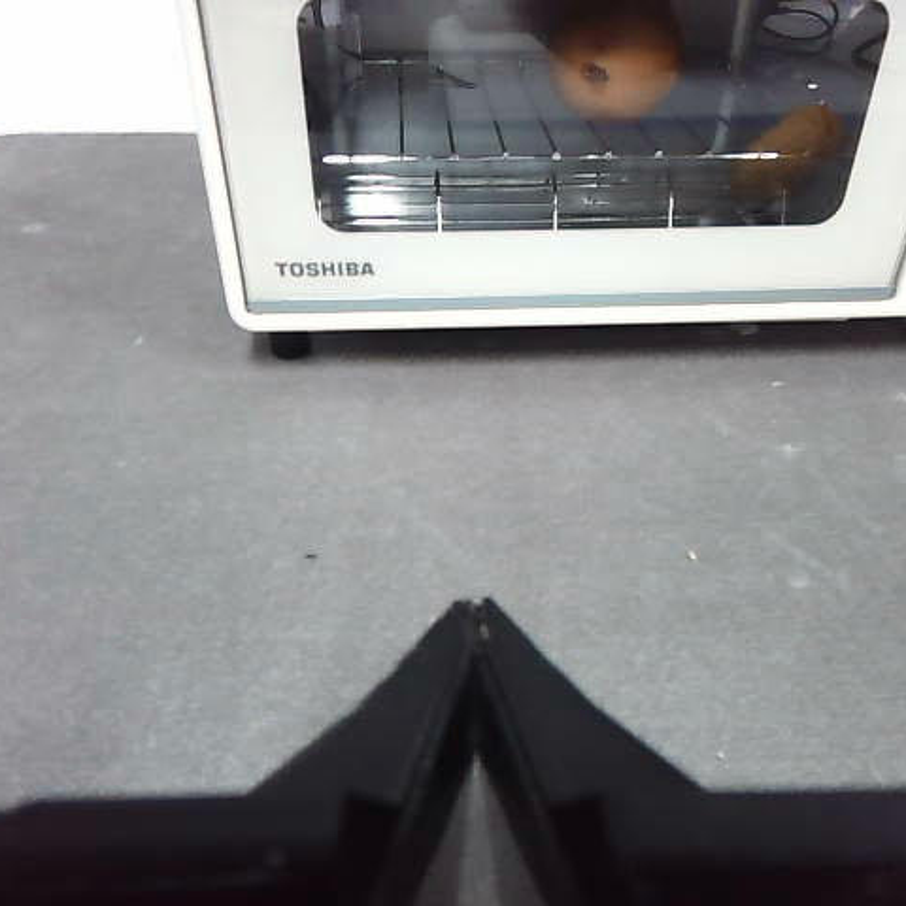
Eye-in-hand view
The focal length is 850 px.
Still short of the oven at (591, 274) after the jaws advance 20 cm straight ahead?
Yes.

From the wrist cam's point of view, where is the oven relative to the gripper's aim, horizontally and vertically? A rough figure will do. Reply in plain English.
Jog 5 cm to the right and 1 cm up.

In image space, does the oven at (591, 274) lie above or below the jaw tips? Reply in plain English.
The oven at (591, 274) appears above the jaw tips in the picture.

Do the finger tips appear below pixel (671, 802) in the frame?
No.

